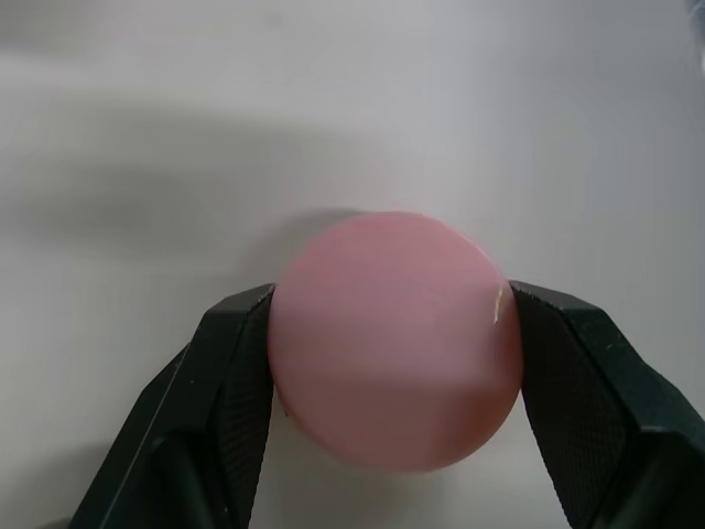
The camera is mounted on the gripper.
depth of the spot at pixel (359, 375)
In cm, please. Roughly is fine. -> Looks like 8 centimetres.
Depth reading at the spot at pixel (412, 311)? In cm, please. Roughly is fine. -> Somewhere near 9 centimetres.
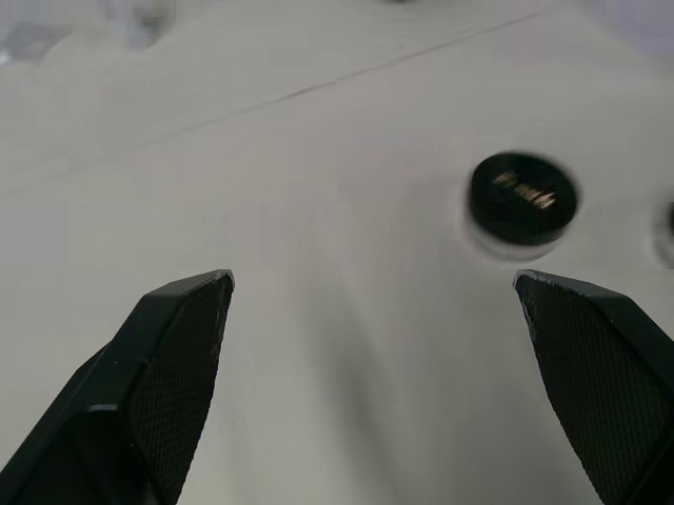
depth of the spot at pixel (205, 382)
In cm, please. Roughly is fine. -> Looks like 8 centimetres.
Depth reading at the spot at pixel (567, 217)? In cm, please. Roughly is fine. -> Somewhere near 19 centimetres.
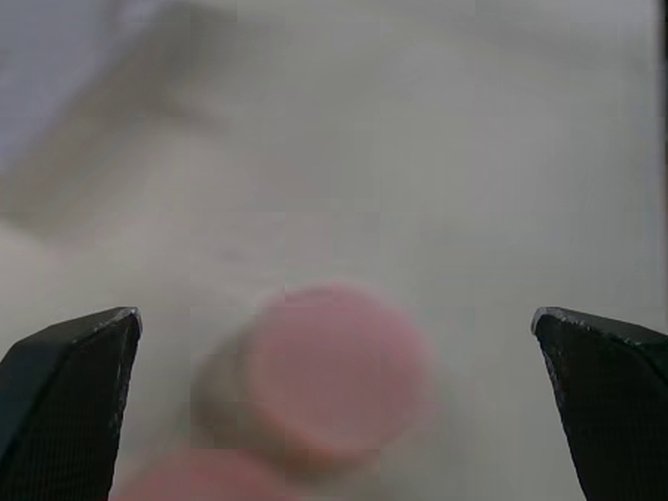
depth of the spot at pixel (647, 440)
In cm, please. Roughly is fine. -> Looks like 7 centimetres.
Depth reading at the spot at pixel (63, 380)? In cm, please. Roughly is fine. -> Somewhere near 7 centimetres.
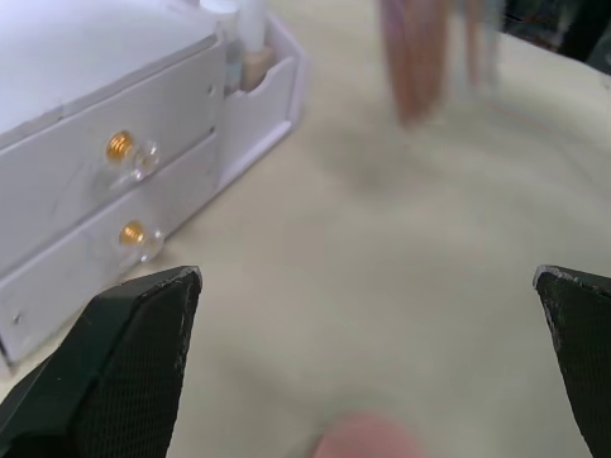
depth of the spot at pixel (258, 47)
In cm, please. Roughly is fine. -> Looks like 34 centimetres.
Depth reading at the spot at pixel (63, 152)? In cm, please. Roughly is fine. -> Somewhere near 20 centimetres.
